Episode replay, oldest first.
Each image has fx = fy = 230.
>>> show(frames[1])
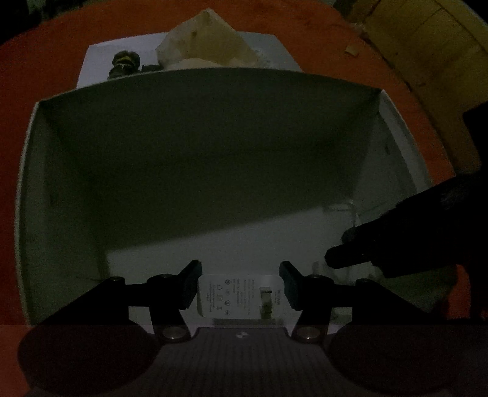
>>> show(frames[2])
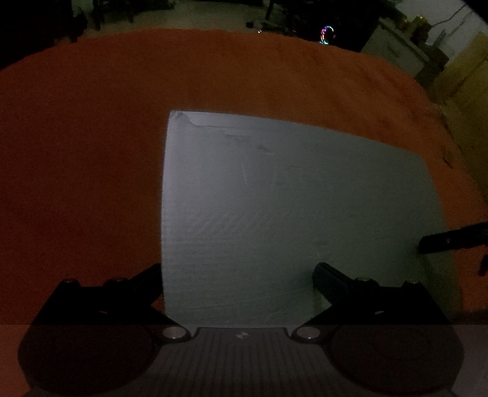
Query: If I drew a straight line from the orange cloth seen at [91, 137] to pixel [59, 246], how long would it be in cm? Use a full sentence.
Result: The actual distance between the orange cloth seen at [91, 137] and pixel [59, 246] is close to 13cm.
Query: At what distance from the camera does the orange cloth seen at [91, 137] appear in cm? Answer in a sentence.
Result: The distance between the camera and the orange cloth seen at [91, 137] comes out to 22cm.
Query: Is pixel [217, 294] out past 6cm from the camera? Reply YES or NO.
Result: YES
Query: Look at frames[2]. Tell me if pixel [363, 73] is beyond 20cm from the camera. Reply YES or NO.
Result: YES
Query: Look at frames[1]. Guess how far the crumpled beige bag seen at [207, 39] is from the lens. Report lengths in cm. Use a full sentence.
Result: From where the picture was taken, the crumpled beige bag seen at [207, 39] is about 22cm away.
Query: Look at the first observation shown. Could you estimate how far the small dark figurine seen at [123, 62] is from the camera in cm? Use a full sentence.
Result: The small dark figurine seen at [123, 62] lies at roughly 23cm from the camera.
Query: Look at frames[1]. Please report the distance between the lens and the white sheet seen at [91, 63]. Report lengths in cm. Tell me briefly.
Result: The depth of the white sheet seen at [91, 63] is 24cm.
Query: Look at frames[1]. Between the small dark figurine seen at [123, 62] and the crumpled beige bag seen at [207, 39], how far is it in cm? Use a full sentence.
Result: Taking depth into account, the crumpled beige bag seen at [207, 39] and the small dark figurine seen at [123, 62] are 11cm apart.
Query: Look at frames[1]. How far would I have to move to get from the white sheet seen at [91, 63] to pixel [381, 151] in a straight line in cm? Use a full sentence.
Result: The vector from the white sheet seen at [91, 63] to pixel [381, 151] has a length of 42cm.
